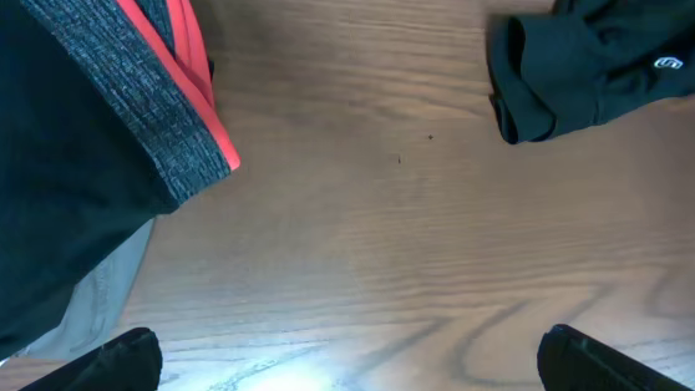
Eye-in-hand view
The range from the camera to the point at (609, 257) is 413 mm.
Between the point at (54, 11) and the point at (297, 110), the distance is 182 mm.
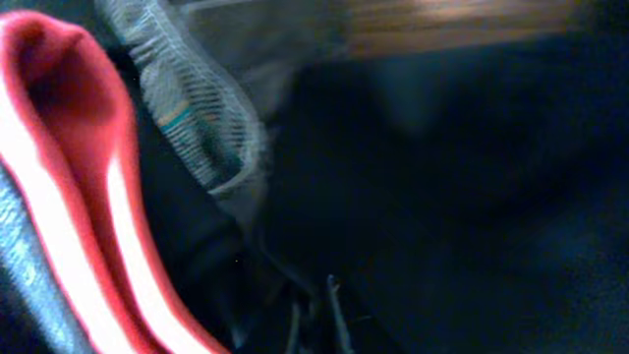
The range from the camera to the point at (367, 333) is 60 mm.
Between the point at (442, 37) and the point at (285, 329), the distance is 99 mm.
